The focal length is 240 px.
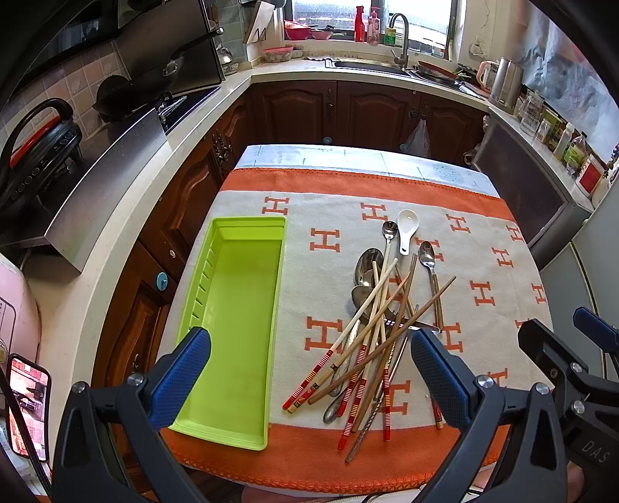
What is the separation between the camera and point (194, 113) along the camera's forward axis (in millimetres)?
499

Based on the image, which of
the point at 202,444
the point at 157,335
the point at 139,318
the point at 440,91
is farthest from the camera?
the point at 440,91

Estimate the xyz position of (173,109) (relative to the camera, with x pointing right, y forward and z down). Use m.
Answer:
(-0.422, 0.545, -0.484)

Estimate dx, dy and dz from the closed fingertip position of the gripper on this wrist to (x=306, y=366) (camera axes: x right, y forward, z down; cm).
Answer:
(-0.1, 13.9, 9.0)

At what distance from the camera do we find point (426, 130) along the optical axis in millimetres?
869

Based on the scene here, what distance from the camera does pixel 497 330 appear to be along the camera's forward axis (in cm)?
27.5

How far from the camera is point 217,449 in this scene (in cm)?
20.6

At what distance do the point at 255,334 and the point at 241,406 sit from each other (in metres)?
0.096

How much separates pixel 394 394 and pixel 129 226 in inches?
17.24

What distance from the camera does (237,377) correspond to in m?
0.259

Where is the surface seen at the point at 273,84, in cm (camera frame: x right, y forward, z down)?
(-14.0, 76.8, -72.7)

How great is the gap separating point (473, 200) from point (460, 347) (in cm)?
34.5

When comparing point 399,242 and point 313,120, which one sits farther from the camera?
point 313,120

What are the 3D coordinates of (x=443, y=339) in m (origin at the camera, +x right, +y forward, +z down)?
(0.186, 0.278, 0.105)

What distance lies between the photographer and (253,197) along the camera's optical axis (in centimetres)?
43.0

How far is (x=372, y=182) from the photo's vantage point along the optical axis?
45.0 centimetres

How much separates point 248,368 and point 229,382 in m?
0.030

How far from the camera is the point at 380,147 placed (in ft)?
3.252

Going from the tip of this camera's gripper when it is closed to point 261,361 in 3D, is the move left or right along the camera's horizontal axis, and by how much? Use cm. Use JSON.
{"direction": "left", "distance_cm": 5.7}

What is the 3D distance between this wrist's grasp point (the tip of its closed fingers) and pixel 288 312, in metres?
0.182

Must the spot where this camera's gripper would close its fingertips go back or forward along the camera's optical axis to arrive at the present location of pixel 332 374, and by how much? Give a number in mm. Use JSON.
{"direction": "forward", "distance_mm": 131}

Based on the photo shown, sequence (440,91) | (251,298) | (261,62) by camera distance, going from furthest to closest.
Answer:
1. (261,62)
2. (440,91)
3. (251,298)

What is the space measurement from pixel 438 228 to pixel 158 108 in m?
0.850

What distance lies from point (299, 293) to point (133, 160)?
0.392 meters

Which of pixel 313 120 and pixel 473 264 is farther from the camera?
pixel 313 120

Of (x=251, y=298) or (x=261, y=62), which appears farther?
(x=261, y=62)

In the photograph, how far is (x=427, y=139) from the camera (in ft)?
2.922
